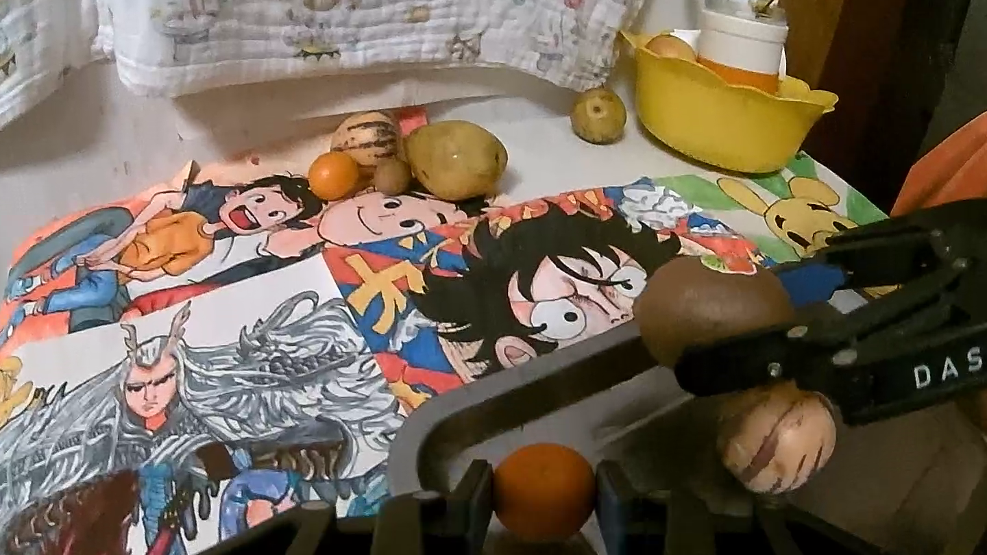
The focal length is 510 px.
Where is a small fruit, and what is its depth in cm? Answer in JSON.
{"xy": [598, 114], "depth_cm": 41.1}
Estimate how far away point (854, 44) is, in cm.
43.4
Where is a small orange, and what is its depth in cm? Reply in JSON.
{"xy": [544, 486], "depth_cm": 14.8}
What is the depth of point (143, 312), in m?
0.215
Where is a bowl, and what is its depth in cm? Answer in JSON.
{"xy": [719, 124], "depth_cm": 38.7}
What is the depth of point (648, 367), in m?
0.239
